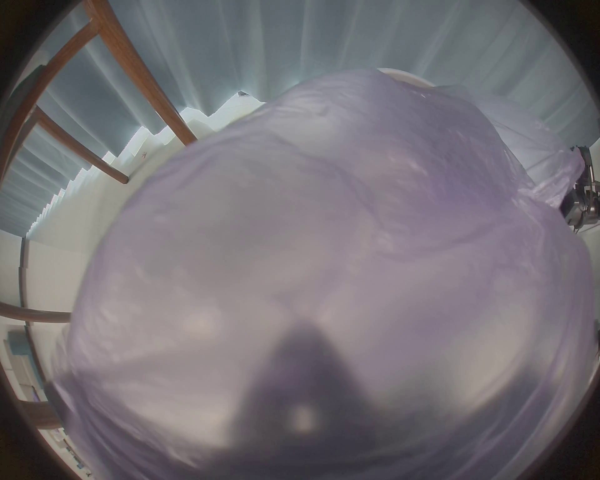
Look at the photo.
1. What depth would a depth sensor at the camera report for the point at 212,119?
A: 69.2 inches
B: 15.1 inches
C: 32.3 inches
B
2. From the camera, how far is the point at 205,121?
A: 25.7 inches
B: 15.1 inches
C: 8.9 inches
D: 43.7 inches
B
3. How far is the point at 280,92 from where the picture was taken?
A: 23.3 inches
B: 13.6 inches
B
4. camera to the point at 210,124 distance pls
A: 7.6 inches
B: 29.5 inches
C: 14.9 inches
C
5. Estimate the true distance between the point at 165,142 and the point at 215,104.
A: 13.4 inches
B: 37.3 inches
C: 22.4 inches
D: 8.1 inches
D
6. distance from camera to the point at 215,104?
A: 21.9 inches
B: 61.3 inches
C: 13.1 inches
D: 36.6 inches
C
